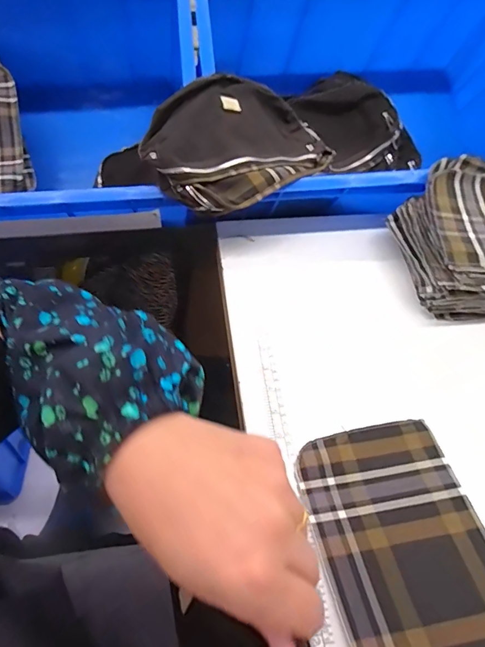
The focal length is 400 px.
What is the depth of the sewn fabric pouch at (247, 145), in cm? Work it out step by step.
Endpoints: (159, 185), (291, 106)
Physical span: about 20.7 cm
Apparent span = sqrt((291 - 159)^2 + (185 - 106)^2) = 154 px
Depth = focal length * physical span / apparent span = 400 * 20.7 / 154 = 53.8 cm
